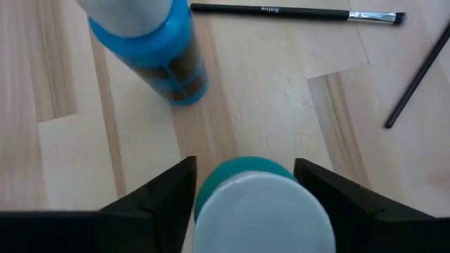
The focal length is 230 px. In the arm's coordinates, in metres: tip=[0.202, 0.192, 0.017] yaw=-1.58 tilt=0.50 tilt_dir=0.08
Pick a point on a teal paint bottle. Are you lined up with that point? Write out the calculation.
Teal paint bottle: pixel (261, 204)
Going straight down, the gripper lands at: (247, 166)
Error right in the picture ≈ 0.001 m
Error up in the picture ≈ -0.007 m
Picture right, in the arm's axes = (cos(yaw), sin(yaw)) = (cos(-1.58), sin(-1.58)) = (-0.009, -1.000)
Picture up, in the arm's axes = (-sin(yaw), cos(yaw)) = (1.000, -0.009)
Move = error right × picture right + error up × picture up = 0.001 × (-0.009, -1.000) + (-0.007) × (1.000, -0.009) = (-0.007, -0.001) m
Goal = tip + move = (0.202, 0.192) + (-0.007, -0.001) = (0.195, 0.191) m
Length of the move = √((-0.007)² + (-0.001)²) = 0.007 m
Lined up (within 0.02 m)? 0.007 < 0.02, so yes
